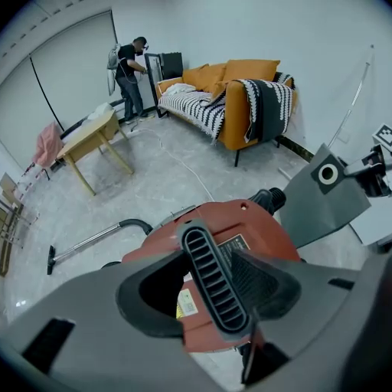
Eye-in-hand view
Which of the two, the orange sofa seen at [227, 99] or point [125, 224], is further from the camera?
point [125, 224]

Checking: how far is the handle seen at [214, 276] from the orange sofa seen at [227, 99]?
68.4 cm

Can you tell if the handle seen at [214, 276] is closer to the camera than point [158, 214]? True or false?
true

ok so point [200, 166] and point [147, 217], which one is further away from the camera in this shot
point [200, 166]

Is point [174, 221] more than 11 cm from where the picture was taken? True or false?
true

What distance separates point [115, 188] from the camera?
87.6 cm

